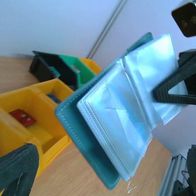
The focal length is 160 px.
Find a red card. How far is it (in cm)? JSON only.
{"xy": [22, 118], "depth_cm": 40.5}
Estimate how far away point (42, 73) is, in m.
0.572
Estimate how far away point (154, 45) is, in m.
0.165
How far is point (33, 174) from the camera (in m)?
0.090
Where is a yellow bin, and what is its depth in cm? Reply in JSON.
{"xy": [43, 88], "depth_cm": 46.8}
